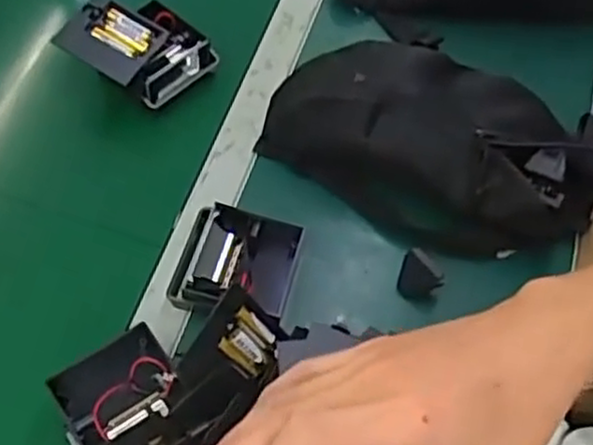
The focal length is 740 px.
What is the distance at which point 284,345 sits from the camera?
0.570m

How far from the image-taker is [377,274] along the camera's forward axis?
64.1 cm

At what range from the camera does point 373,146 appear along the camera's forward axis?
63.1 centimetres

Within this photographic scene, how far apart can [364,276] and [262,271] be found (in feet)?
0.288

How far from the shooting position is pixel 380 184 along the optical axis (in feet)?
2.106

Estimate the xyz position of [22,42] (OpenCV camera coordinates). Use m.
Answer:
(-0.371, -0.244, 0.993)

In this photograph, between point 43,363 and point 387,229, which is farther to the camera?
point 43,363

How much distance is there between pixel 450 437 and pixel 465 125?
0.385 meters

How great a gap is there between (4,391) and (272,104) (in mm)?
461

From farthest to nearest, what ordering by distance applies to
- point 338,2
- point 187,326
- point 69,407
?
point 338,2, point 187,326, point 69,407

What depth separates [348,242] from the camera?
654 millimetres

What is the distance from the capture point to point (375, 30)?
2.547 ft

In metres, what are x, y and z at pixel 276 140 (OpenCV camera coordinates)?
(-0.018, -0.076, 0.679)

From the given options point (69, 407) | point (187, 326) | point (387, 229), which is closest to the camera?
point (69, 407)

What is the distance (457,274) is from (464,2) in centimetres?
31.4

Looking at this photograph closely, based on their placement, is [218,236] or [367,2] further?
[367,2]

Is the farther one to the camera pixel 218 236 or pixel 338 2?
pixel 338 2

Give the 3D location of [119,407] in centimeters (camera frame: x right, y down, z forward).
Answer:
(-13.1, 13.7, 54.4)

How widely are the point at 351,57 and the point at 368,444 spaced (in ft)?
1.489

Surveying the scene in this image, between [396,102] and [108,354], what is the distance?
309 mm

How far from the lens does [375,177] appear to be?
0.640m

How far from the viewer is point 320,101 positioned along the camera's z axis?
2.117 ft

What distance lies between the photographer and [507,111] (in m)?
0.663
